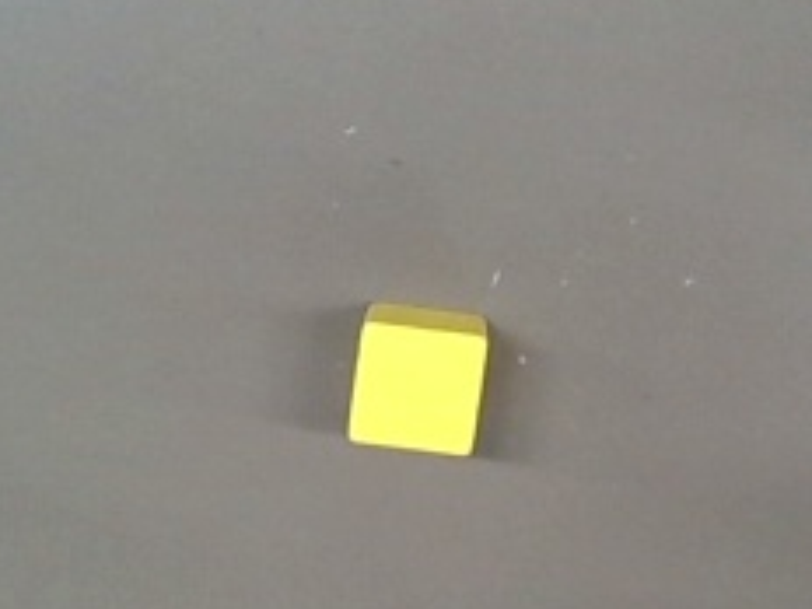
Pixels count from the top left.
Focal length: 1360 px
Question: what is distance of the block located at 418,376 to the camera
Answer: It's about 53.5 centimeters away.

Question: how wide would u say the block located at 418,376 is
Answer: About 4.8 centimeters.

